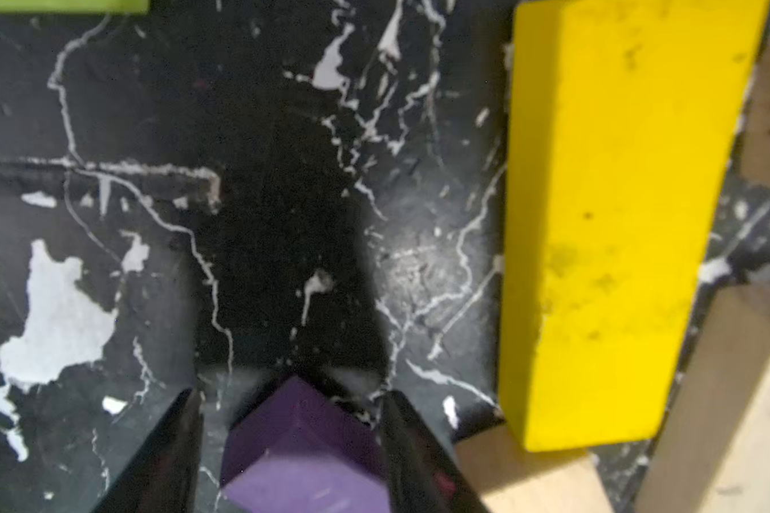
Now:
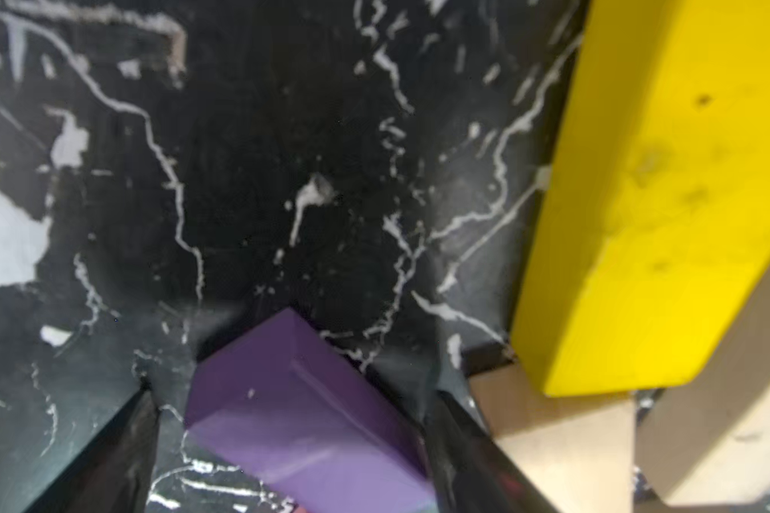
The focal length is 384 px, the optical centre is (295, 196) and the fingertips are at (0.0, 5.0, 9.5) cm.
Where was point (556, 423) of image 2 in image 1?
[536, 477]
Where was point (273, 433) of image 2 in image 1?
[294, 490]
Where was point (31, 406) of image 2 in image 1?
[88, 469]
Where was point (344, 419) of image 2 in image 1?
[354, 474]
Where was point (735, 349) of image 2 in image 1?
[700, 405]
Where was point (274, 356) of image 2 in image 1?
[292, 418]
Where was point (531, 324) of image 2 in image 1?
[509, 386]
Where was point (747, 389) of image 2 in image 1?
[716, 442]
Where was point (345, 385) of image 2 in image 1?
[356, 445]
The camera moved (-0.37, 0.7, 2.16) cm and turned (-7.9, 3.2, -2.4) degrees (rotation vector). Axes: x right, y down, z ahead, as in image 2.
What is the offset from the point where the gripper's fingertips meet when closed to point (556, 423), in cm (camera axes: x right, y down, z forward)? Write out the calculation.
Same point in image 1: (536, 477)
Lens distortion: small
Without the rotation = (536, 477) rotated by (7.9, -3.2, 2.4) degrees = (479, 404)
Disparity in x = 479 - 556 = -77 px
Pixels from centre = 479 - 295 = 184 px
Depth = (focal length * move right - pixels from centre * move ahead) / disparity = (384 * (-0.37) - 184 * 2.16) / (-77) = (-142.08 - 397.44) / (-77) = -539.52 / (-77) = 7.0 cm
Right of the camera ~ 4.8 cm
Down from the camera ~ 3.9 cm
Offset = (right, down, depth) - fingertips = (4.8, 3.9, 7.0) - (0.0, 5.0, 9.5) = (4.8, -1.1, -2.5) cm
If I closed now, would that point be between the fingertips? no
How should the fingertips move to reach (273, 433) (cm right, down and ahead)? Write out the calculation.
Same point in image 1: (294, 490)
Lens distortion: small, but non-square pixels can throw off triangulation
Depth ~ 8.0 cm
Right of the camera ~ -0.5 cm
Down from the camera ~ 4.6 cm
Offset = (right, down, depth) - fingertips = (-0.5, 4.6, 8.0) - (0.0, 5.0, 9.5) = (-0.5, -0.4, -1.5) cm
If I closed now, would that point be between the fingertips? maybe
